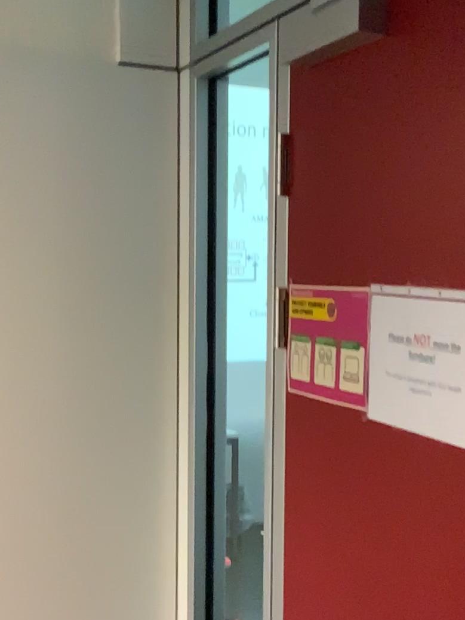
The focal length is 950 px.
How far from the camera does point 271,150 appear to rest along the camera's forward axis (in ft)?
6.31

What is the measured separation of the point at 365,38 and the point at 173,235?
35.1 inches

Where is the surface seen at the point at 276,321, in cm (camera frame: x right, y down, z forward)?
(9, 2, 193)

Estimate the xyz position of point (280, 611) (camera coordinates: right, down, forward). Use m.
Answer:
(0.10, 0.62, 1.93)

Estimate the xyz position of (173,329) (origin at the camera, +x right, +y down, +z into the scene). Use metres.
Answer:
(-0.15, 0.05, 2.40)

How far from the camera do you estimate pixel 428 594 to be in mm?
1443

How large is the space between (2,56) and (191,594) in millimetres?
1374

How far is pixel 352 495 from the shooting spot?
1654mm

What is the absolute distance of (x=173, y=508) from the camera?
242cm

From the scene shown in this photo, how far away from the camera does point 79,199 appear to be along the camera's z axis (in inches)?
91.3

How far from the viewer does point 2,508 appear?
2.27 m

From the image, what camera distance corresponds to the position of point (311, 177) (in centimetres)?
179

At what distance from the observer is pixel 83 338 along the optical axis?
2.34 meters

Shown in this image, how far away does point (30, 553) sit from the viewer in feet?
7.54

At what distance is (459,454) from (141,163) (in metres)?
1.29
